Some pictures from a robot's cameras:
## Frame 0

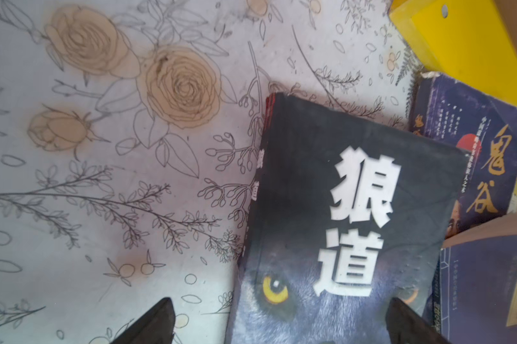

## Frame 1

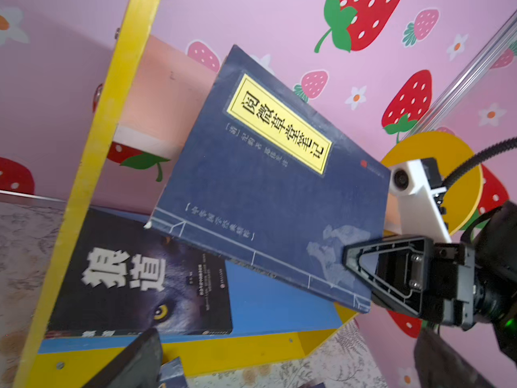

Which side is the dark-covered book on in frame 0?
right

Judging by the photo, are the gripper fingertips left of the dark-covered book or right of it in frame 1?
right

